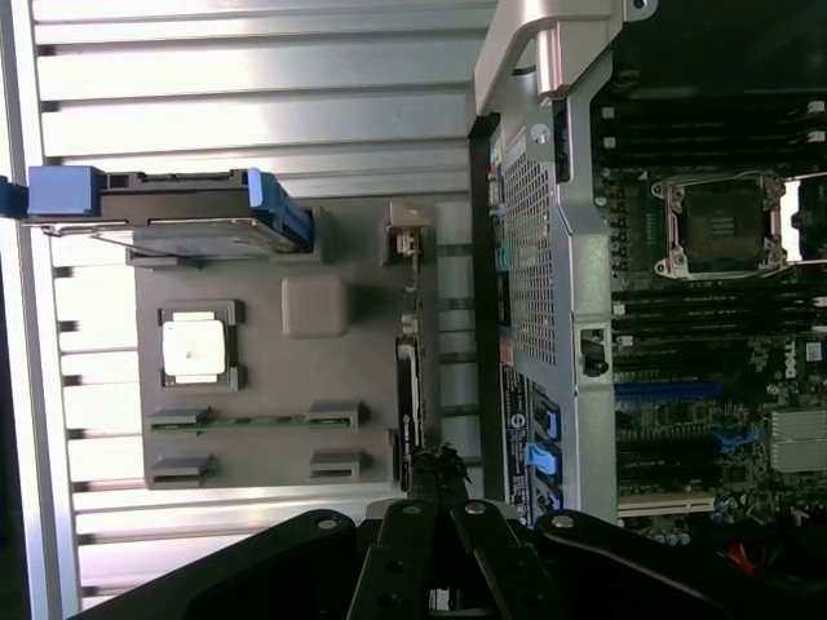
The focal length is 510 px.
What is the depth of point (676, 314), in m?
0.362
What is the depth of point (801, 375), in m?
0.369
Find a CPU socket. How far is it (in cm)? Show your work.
Location: (721, 218)
Opposite edges: (667, 228), (780, 224)
Size in the image = sqrt((780 - 667)^2 + (228 - 224)^2) = 113 px
Physical size ≈ 8.1 cm
Distance = focal length * physical size / size in the image = 510 * 8.1 / 113 = 36.6 cm
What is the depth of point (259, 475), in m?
0.373
